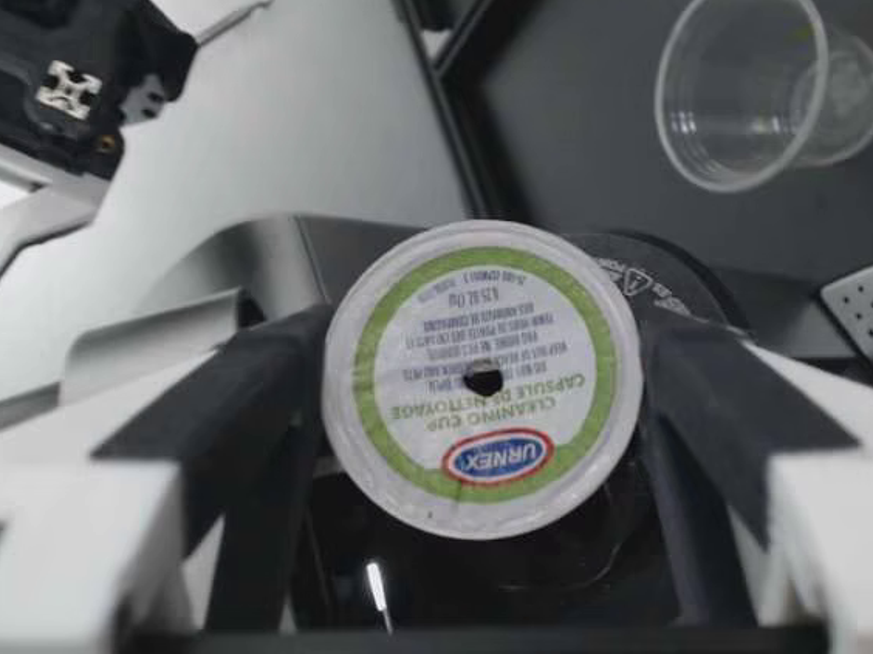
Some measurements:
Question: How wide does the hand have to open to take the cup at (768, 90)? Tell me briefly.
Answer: Around 95 mm across.

